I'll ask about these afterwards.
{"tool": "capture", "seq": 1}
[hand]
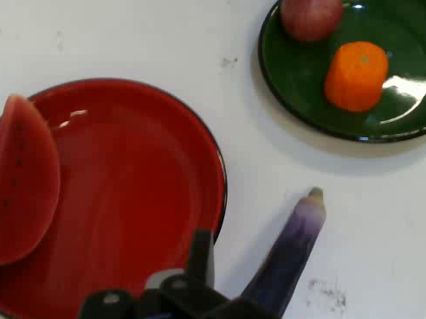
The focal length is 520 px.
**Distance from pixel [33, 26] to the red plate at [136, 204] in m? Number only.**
0.265

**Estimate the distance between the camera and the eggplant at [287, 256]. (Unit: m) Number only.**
0.439

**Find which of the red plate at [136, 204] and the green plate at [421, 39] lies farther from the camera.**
green plate

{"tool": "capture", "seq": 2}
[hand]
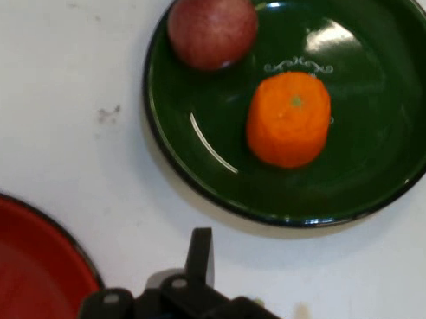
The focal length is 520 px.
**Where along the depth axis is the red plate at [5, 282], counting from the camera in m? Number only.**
0.361

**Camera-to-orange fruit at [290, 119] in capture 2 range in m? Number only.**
0.349

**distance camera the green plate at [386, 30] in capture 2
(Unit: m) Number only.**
0.417

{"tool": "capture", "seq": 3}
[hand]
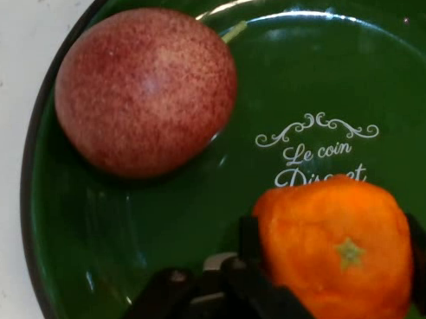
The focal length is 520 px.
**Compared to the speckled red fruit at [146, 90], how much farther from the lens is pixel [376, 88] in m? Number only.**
0.060

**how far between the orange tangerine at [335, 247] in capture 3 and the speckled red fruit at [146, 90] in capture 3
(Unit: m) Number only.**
0.078

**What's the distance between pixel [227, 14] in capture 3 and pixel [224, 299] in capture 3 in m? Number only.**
0.144

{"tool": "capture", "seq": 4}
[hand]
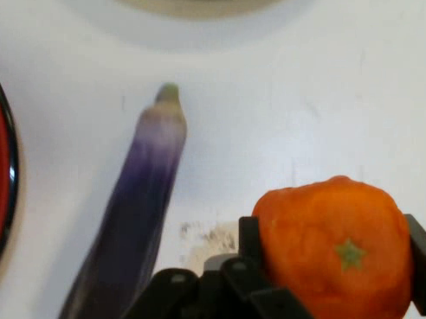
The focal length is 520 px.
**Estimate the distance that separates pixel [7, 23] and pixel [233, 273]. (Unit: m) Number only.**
0.270

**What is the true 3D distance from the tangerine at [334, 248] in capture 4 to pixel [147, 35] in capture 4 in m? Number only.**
0.224

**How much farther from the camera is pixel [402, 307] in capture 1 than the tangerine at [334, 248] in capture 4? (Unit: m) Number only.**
0.296

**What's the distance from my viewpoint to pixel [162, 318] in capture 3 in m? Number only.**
0.116

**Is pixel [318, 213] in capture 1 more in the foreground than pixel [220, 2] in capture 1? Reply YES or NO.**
YES

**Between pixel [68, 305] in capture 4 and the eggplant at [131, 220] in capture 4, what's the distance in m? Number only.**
0.056

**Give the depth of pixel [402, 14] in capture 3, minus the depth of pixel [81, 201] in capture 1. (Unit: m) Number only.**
-0.271

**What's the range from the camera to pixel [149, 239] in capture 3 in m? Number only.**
0.220

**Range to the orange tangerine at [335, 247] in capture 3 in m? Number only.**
0.156

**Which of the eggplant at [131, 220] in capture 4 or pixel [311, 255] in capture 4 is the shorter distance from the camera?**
pixel [311, 255] in capture 4

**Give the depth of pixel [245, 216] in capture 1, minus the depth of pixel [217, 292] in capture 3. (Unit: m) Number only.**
0.360

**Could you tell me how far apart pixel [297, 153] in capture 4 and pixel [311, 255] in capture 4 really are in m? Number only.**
0.175

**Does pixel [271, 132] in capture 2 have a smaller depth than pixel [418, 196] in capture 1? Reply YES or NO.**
YES

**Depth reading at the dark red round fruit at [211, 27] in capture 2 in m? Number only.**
0.367

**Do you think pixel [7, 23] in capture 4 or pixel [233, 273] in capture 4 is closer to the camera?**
pixel [233, 273] in capture 4

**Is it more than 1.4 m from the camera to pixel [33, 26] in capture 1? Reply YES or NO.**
NO

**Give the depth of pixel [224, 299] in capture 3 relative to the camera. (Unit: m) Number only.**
0.135

